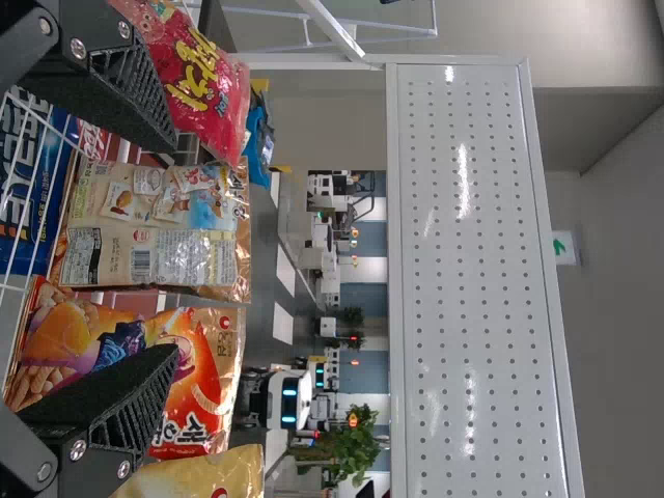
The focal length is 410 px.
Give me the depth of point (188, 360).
~400 millimeters
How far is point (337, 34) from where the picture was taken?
~503 millimeters
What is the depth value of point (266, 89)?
~1904 millimeters
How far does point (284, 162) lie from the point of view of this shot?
~2542 millimeters
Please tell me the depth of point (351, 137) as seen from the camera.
~2272 millimeters
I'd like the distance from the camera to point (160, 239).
~413 millimeters
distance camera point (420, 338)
~448 millimeters
